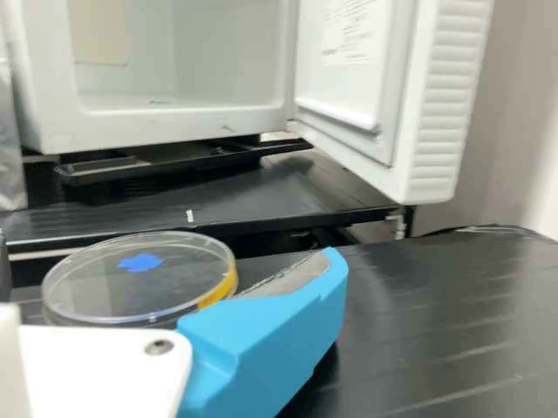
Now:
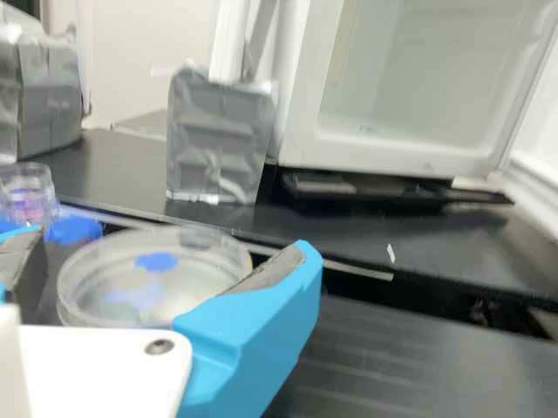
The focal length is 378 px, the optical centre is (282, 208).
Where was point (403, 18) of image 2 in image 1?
out of view
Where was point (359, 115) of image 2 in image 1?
[160, 94]
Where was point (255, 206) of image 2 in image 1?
[29, 210]
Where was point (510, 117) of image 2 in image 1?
[287, 67]
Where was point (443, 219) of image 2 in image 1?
[251, 174]
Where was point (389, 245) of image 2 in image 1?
[190, 210]
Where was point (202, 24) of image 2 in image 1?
out of view
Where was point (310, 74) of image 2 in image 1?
[47, 43]
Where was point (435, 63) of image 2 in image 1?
[214, 28]
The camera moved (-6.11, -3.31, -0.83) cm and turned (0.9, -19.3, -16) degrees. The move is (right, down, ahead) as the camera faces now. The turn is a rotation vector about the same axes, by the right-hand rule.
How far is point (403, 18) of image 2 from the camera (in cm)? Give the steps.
In image 1: out of view, so can't triangulate
Depth by eye ≈ 63.1 cm
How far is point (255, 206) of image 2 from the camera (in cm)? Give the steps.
In image 1: (29, 210)
Lens distortion: small
With the camera's turn undone = (29, 210) rotated by (-0.9, 19.3, 16) degrees = (190, 171)
Disparity in x = 190 − 255 = -65 px
Pixels from centre = 190 − 282 = -92 px
Depth = (focal length × move right − pixels from centre × move ahead) / disparity = (378 × (-6.11) − (-92) × (-0.83)) / (-65) = (-2309.58 − 76.36) / (-65) = -2385.94 / (-65) = 36.7 cm
